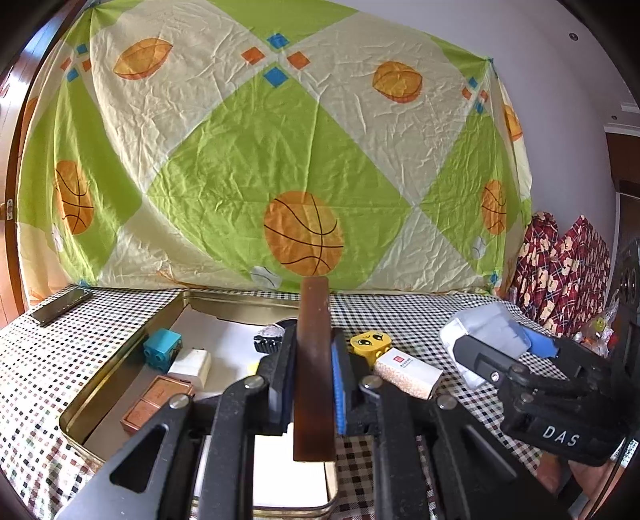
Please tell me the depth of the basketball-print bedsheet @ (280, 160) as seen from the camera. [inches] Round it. ~16 in
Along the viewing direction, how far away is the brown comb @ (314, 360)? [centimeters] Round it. ~10 cm
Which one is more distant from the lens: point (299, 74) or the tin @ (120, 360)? point (299, 74)
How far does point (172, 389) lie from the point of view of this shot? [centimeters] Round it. ~18 cm
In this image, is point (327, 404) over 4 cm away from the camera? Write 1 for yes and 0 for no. 1
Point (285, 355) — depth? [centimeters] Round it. ~9 cm
